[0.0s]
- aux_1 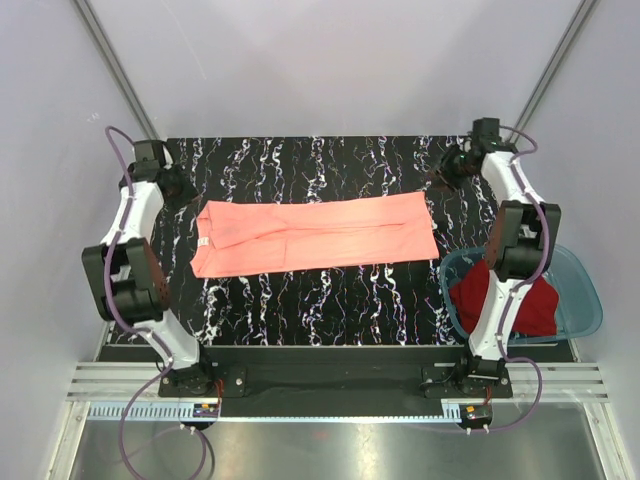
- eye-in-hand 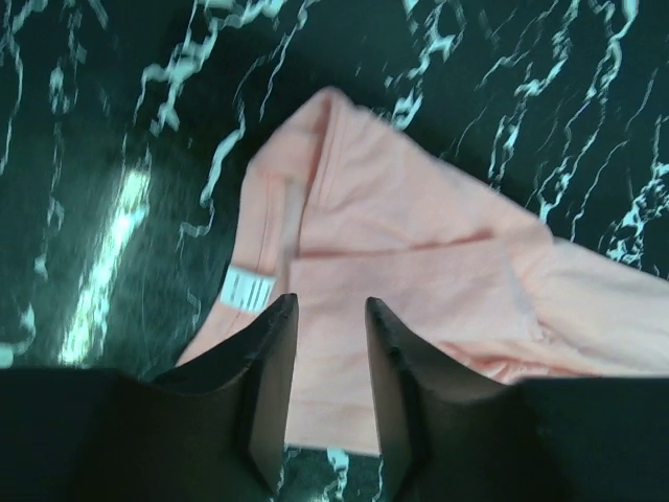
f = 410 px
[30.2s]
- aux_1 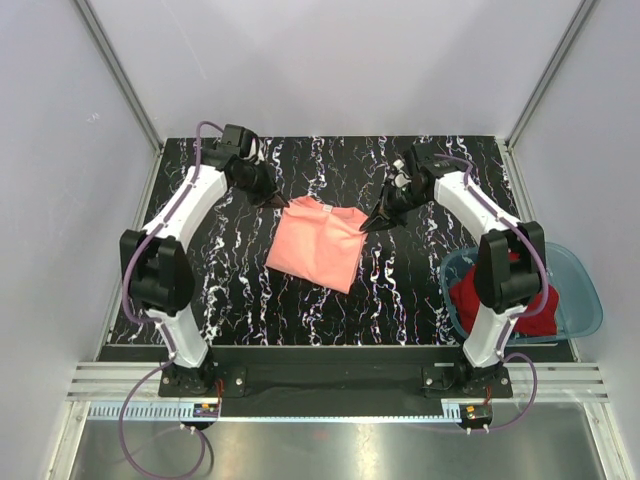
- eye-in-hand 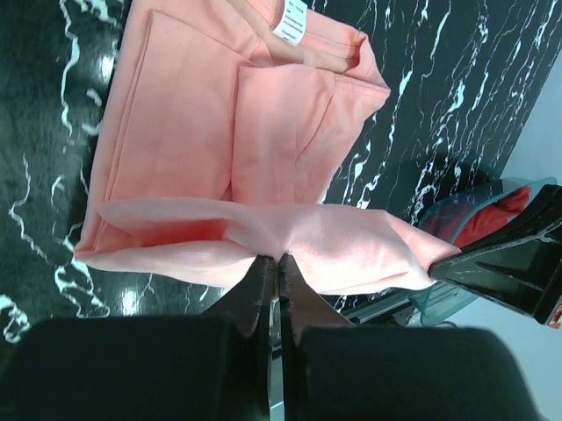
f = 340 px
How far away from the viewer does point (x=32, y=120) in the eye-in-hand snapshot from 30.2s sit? about 21.3cm
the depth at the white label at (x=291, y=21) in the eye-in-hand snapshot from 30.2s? about 26.4cm
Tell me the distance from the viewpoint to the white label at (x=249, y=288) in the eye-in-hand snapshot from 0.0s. about 26.6cm
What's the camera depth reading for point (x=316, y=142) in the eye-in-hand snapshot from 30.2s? about 34.8cm
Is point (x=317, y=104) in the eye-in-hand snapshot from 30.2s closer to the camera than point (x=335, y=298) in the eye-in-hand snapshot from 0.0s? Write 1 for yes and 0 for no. 0
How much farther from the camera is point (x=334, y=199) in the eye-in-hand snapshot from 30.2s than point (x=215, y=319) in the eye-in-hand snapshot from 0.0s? 14.4cm
